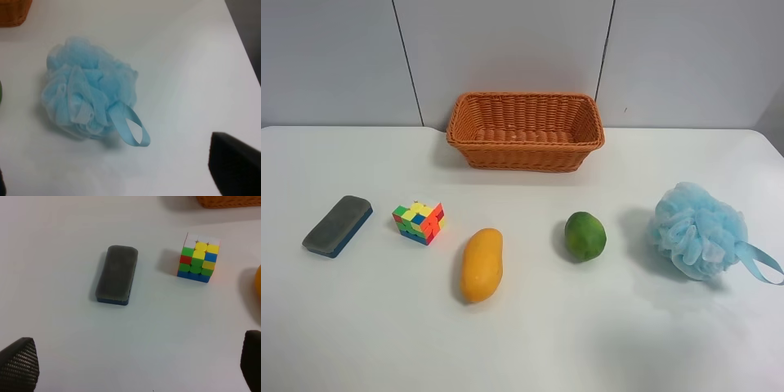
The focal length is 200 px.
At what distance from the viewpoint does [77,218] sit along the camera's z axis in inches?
16.45

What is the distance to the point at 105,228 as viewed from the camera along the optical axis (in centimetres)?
40.6

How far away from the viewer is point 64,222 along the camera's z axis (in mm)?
417

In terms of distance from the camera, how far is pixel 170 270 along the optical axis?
0.348m

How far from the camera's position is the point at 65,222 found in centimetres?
41.7

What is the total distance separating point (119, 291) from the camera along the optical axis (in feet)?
1.018

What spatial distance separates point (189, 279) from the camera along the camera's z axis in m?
0.339

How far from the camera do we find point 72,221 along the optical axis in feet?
1.370
